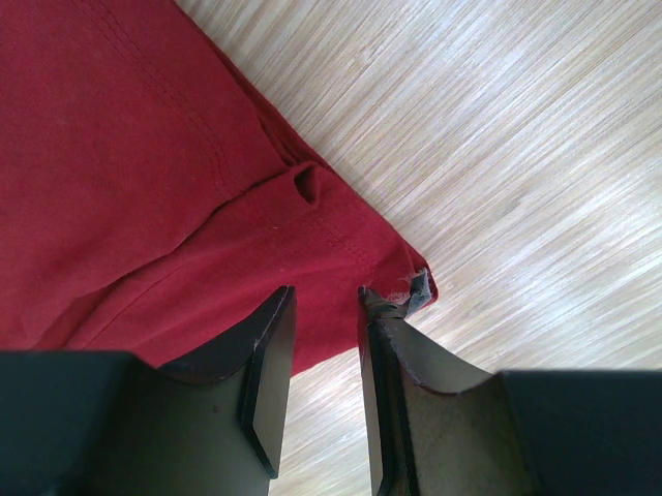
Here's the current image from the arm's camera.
closest between the spot at (568, 277) and the shirt at (125, 186)	The shirt at (125, 186)
closest between the spot at (618, 224) and the spot at (484, 123)	The spot at (484, 123)
closest between the spot at (591, 438) and the spot at (386, 229)	The spot at (591, 438)
closest between the spot at (409, 49) and the spot at (539, 378)	The spot at (539, 378)
the shirt at (125, 186) / the spot at (409, 49) distance	122 millimetres
the spot at (618, 224) to the spot at (484, 123) dist	85 millimetres
real distance the spot at (386, 229) to the spot at (539, 378)	146 millimetres
